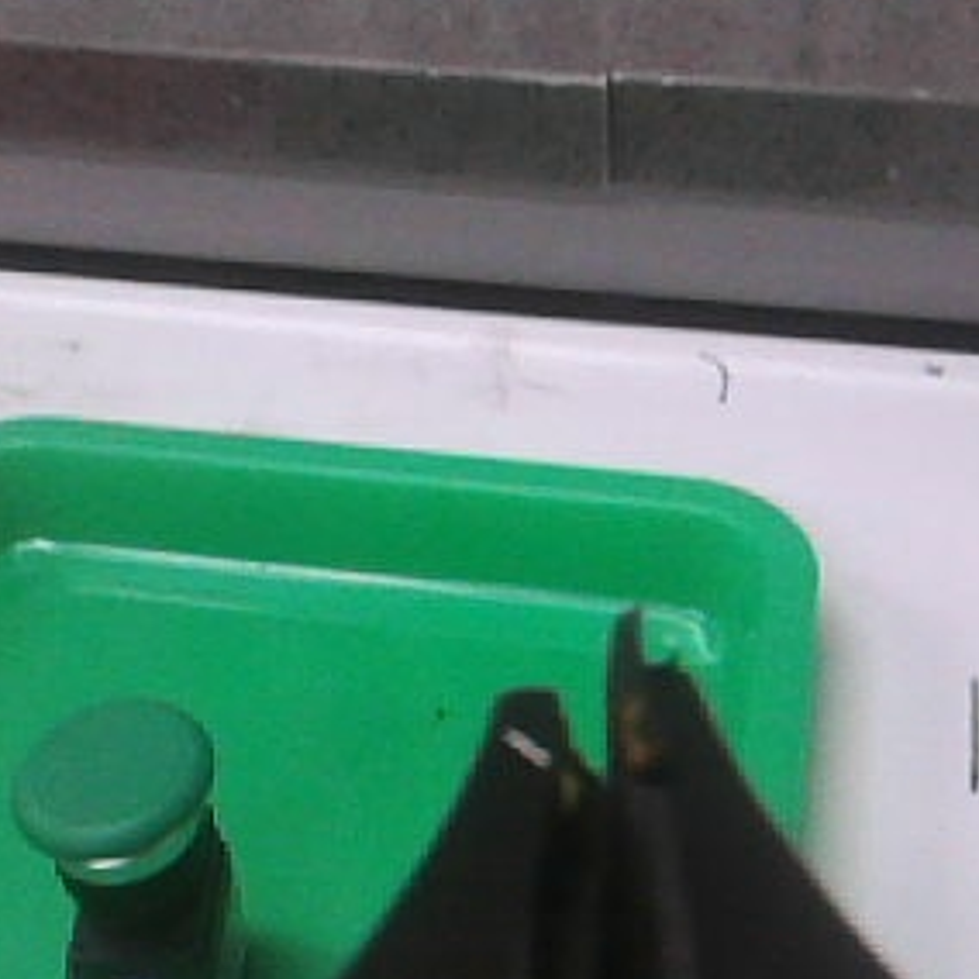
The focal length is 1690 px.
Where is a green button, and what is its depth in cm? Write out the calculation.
Position in the image: (115, 777)
Opposite edges: (15, 780), (212, 780)
Size in pixels = 212 - 15 = 197 px
Actual size ≈ 3.6 cm
Distance from the camera = focal length · actual size / size in pixels = 1690 · 3.6 / 197 = 30.9 cm
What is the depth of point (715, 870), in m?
0.087
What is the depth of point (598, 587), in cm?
46.8
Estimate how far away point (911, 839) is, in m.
0.404
